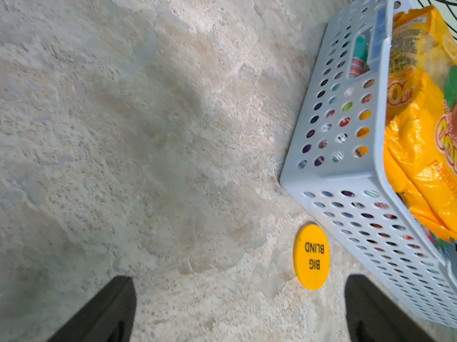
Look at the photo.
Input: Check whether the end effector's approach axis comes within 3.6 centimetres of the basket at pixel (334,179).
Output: No
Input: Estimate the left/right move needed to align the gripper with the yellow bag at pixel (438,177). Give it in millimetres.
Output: Around 152 millimetres to the right.
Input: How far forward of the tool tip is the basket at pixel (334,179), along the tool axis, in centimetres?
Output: Roughly 7.4 centimetres.
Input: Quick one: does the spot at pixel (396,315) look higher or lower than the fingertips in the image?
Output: The spot at pixel (396,315) is lower in the image.
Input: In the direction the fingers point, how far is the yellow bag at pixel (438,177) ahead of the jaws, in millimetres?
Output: About 97 millimetres, forward only.
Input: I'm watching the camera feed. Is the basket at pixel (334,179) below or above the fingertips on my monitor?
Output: In the picture, the basket at pixel (334,179) is above the fingertips.
